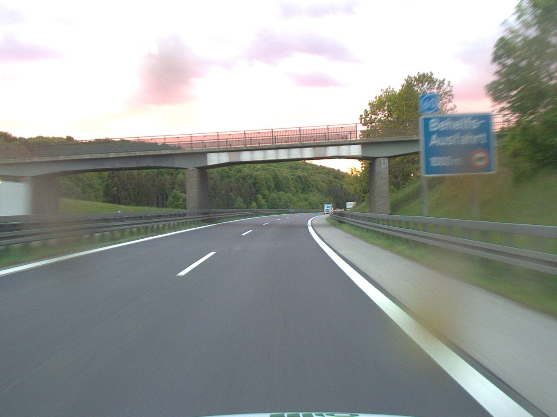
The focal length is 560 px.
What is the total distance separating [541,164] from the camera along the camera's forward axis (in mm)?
25386

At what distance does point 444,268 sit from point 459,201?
18208 millimetres

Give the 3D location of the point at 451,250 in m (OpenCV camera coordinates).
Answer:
(4.83, 1.11, 15.62)

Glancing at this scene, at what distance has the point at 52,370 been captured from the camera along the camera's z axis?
5.30 metres

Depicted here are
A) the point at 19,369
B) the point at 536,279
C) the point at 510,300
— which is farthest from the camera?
the point at 536,279

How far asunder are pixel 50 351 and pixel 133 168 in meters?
44.4

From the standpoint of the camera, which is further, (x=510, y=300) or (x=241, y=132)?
(x=241, y=132)

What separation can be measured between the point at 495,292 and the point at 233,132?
37.2 meters

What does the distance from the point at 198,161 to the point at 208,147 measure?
143 centimetres

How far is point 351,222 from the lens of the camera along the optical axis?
123ft

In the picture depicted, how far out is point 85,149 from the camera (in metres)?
47.6

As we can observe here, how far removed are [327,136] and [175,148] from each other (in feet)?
40.9

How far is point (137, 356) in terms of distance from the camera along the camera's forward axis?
19.0 feet

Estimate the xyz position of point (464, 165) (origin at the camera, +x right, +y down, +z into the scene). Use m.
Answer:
(6.36, -1.41, 19.12)

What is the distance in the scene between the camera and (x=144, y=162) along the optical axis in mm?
47108

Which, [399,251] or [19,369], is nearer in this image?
[19,369]

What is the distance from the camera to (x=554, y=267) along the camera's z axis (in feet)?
29.6

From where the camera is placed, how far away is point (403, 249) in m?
18.6

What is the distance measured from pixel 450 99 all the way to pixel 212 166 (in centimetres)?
2993

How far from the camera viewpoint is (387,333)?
22.7 ft

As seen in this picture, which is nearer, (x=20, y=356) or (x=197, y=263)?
(x=20, y=356)

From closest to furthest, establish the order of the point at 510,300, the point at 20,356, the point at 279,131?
the point at 20,356 → the point at 510,300 → the point at 279,131

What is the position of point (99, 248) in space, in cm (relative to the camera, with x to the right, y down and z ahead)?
(-614, 133, 1936)
